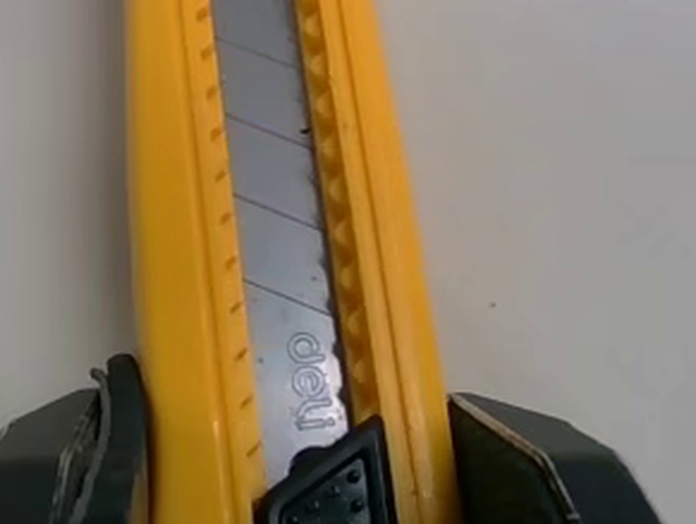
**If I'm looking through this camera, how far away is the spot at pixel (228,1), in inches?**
I'd say 4.4 in.

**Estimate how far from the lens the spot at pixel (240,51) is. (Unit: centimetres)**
Somewhere near 11.0 cm.

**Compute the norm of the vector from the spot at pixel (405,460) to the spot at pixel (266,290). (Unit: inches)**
Close to 0.9 in.

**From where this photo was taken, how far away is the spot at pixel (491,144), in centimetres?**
Approximately 12.2 cm.

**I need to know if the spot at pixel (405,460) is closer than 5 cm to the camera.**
No.

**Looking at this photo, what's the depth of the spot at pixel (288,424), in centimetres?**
Approximately 9.0 cm.

